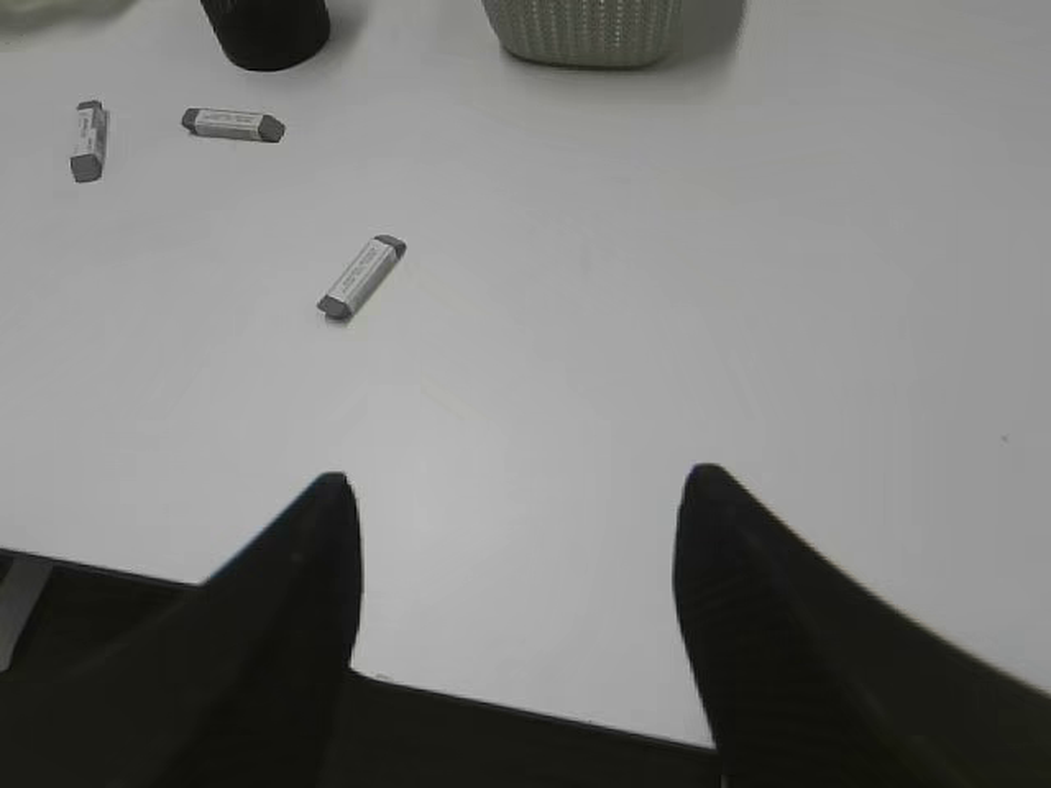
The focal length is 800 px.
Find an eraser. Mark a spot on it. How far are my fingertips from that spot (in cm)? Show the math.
Where the fingertips would meet: pixel (521, 532), depth ≈ 12.1 cm
Eraser: pixel (363, 274), depth ≈ 44.7 cm
Forward = object depth − fingertip depth = 44.7 − 12.1 = 32.6 cm
Right of the fingertips ≈ -9.0 cm
Down from the fingertips ≈ -7.5 cm
Distance = √(forward² + right² + down²) = √(32.6² + (-9.0)² + (-7.5)²) = 34.6 cm
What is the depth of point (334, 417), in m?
0.414
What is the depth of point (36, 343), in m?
0.452
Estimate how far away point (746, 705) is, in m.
0.093
